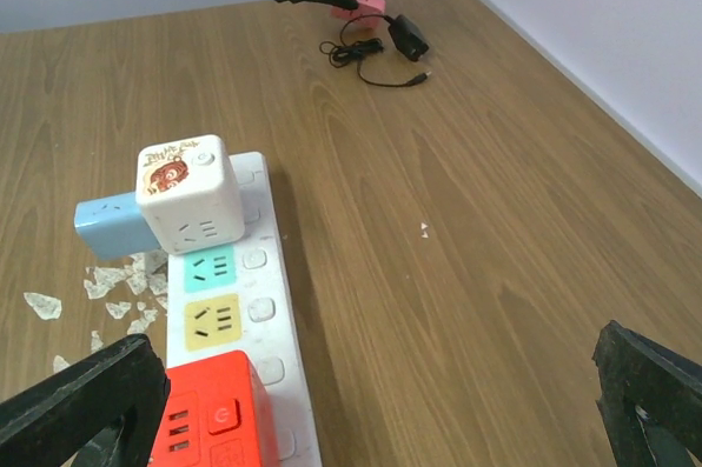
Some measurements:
To keep a napkin apart from the blue plug, which side of the photo, right or left, should it be placed on?
[A] left
[B] right
[B]

With equal real widths, which would appear wider in the image: the glossy red block located at (x=213, y=428) or the blue plug?
[A] the blue plug
[B] the glossy red block
[B]

If the gripper moved a little to the left in this view, would it get closer to the white cube located at (x=190, y=191)?
[A] yes
[B] no
[A]

Which edge of the blue plug, left or right as the camera sees it, should a person grab to hold it at the end nearest the gripper?
[A] left
[B] right
[B]

Sorting objects by depth in ascending order, with depth measured from the camera, which comes last, the glossy red block located at (x=213, y=428) or the white cube located at (x=190, y=191)?
[A] the white cube
[B] the glossy red block
[A]

